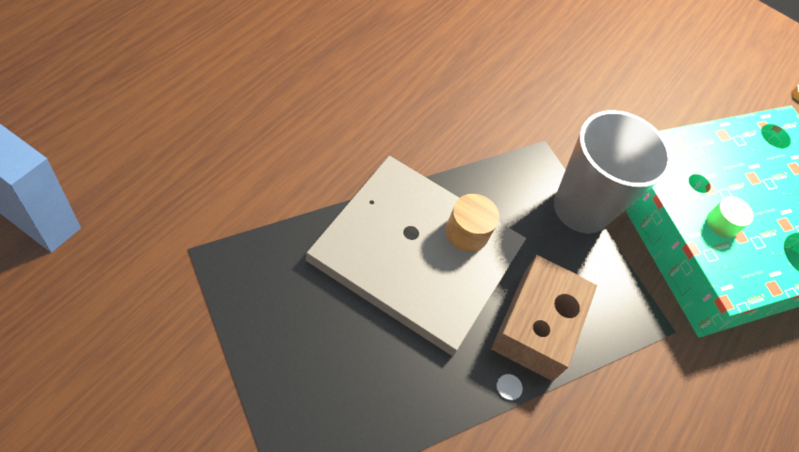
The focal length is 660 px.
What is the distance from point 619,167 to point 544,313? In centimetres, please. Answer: 17
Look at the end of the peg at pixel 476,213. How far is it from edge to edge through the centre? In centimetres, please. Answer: 4
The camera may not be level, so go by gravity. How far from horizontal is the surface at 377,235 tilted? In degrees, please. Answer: 0
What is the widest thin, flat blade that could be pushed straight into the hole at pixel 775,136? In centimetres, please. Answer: 3
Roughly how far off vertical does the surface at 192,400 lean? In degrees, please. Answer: 90
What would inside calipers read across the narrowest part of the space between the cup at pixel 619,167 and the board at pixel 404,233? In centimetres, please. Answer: 5
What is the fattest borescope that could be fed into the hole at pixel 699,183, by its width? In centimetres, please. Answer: 2
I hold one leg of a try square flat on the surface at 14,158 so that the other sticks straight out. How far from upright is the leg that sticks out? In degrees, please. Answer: 0
